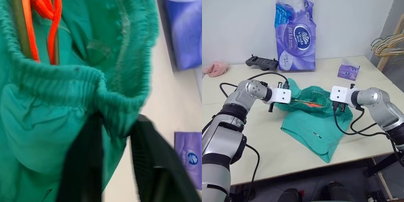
The direct distance between the surface at <193, 151> and the surface at <135, 107> works out to 35.0 cm.
The surface at <47, 68> lies at a distance from the surface at <180, 43> of about 40.6 cm.
The distance of the surface at <35, 96> from the surface at <40, 113> is about 0.9 cm.
Measured from the camera, the surface at <31, 91> is 8.5 cm away.
The camera depth at the surface at <47, 68> is 7.8 cm.
